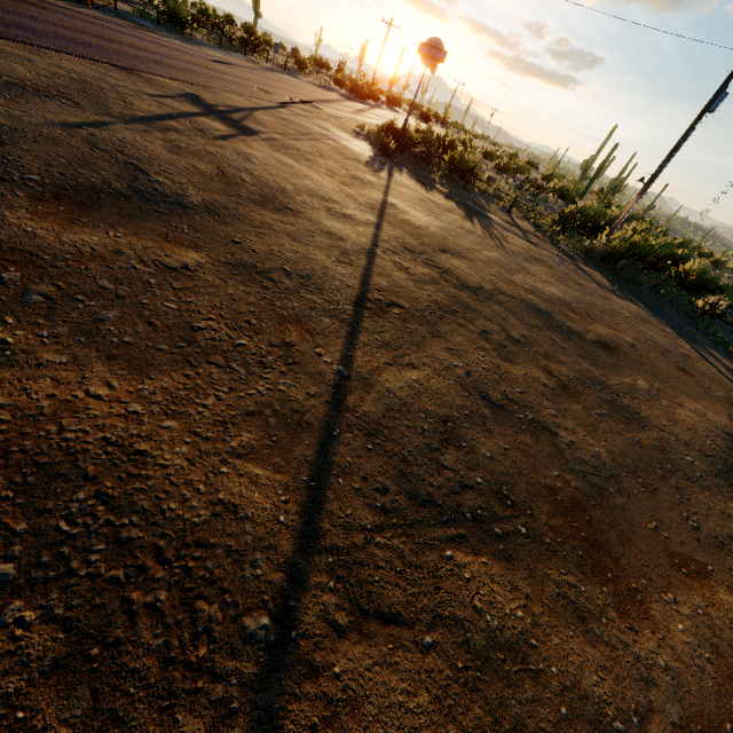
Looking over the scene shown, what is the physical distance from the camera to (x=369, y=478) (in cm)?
323

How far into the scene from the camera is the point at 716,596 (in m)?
3.72

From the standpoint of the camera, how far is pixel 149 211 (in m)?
5.14

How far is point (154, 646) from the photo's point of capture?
6.32 ft

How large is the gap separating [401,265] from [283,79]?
25.9m

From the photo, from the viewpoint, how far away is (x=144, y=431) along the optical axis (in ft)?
8.97

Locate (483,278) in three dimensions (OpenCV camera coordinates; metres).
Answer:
(2.66, -1.99, 8.30)

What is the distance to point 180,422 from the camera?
2.91 m

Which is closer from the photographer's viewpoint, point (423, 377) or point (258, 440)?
point (258, 440)

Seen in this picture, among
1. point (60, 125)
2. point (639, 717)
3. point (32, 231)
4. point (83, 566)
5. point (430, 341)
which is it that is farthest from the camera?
point (60, 125)

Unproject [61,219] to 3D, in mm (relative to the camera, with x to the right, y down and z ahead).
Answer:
(-3556, -1714, 4270)

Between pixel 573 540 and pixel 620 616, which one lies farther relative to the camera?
pixel 573 540

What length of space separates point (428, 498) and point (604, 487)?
2575 mm

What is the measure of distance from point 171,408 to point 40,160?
4.53 meters

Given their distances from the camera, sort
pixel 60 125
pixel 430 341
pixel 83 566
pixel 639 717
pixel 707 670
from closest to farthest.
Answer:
pixel 83 566, pixel 639 717, pixel 707 670, pixel 430 341, pixel 60 125

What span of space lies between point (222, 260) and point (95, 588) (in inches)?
157

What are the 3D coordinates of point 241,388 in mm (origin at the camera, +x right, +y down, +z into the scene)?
(-1178, 210, 3443)

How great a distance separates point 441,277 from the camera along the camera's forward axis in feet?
24.5

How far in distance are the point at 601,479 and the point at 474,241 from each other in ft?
26.1

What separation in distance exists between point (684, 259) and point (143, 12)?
40482 mm

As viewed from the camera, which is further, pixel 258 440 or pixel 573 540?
pixel 573 540

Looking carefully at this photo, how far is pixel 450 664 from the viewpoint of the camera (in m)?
2.38

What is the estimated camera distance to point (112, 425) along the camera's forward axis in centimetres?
268
